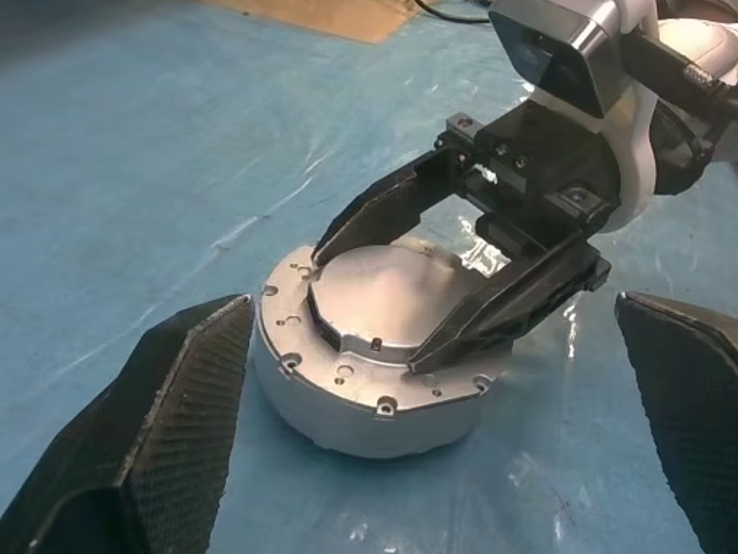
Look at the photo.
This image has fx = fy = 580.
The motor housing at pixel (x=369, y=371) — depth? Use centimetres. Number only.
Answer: 18.9
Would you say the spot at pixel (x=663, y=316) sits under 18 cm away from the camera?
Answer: Yep
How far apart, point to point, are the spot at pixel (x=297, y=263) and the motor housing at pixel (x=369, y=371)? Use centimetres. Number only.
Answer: 5.7
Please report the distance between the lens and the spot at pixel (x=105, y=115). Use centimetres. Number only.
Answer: 38.3
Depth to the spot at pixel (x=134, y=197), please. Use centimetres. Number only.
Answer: 30.8
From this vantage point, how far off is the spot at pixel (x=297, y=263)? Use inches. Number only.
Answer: 8.8
